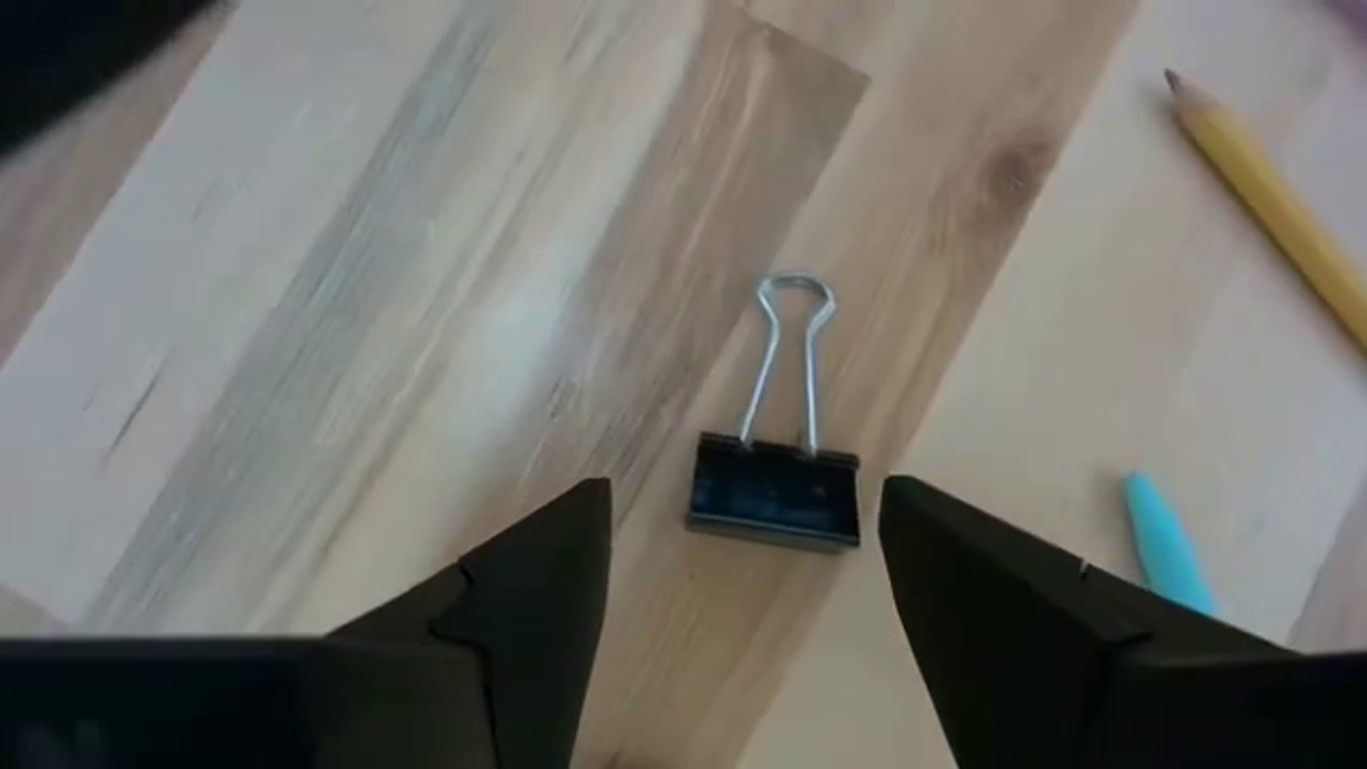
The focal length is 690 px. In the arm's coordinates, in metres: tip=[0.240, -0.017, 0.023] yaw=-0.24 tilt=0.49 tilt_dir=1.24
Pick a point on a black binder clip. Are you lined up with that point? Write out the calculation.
Black binder clip: pixel (776, 490)
Going straight down, the gripper lands at: (732, 506)
Error right in the image ≈ 0.009 m
Error up in the image ≈ 0.003 m
Image right, in the arm's axes = (cos(yaw), sin(yaw)) = (cos(-0.24), sin(-0.24)) = (0.971, -0.238)
Image up, in the arm's axes = (-sin(yaw), cos(yaw)) = (0.238, 0.971)
Move = error right * image right + error up * image up = 0.009 * (0.971, -0.238) + 0.003 * (0.238, 0.971) = (0.009, 0.001) m
Goal = tip + move = (0.240, -0.017) + (0.009, 0.001) = (0.249, -0.016) m
Length of the move = sqrt(0.009^2 + 0.001^2) = 0.009 m
Lined up (within 0.02 m)? 0.009 < 0.02, so yes
